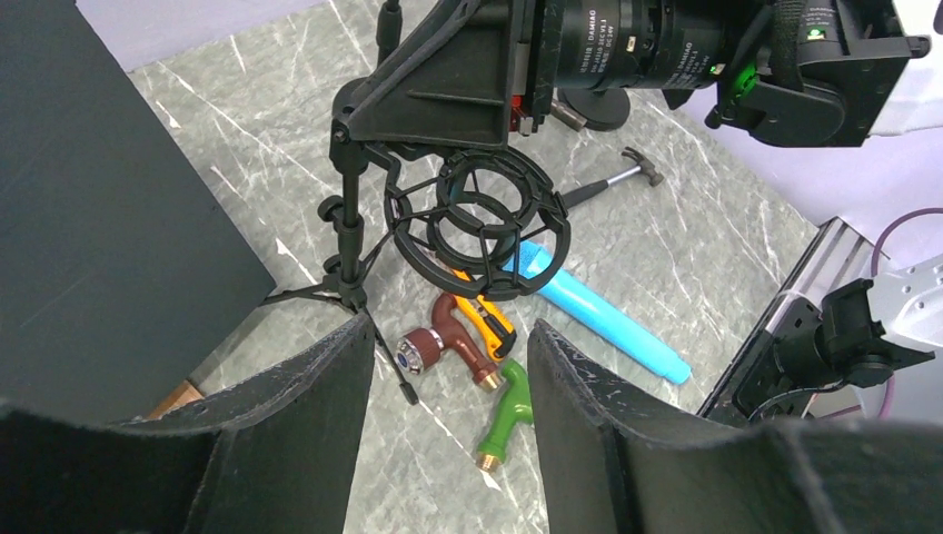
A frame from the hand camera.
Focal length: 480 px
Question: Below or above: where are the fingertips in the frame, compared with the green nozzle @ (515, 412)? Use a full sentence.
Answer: The fingertips appear above the green nozzle @ (515, 412) in the frame.

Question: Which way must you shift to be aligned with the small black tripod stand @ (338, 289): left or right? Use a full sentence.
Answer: The small black tripod stand @ (338, 289) is positioned to the gripper's left.

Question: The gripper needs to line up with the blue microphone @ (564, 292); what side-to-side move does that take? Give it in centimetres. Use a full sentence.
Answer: Laterally, the blue microphone @ (564, 292) lies away from the gripper tips by 10.2 cm to the right.

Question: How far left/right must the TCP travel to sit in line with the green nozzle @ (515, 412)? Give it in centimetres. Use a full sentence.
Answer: For the fingers to line up with the green nozzle @ (515, 412), the hand should shift 4.7 cm to the right.

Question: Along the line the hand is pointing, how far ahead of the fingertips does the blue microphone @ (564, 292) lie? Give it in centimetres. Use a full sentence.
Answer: In the pointing direction, the distance still to close between the jaws and the blue microphone @ (564, 292) is 22.1 cm.

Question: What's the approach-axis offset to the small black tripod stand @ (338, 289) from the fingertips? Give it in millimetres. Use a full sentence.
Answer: In the gripper's forward direction, the gap from the tips to the small black tripod stand @ (338, 289) measures 179 mm.

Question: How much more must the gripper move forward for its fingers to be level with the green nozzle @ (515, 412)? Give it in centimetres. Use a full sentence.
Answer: Along the tool axis, the green nozzle @ (515, 412) sits beyond the tool tip by 9.9 cm.

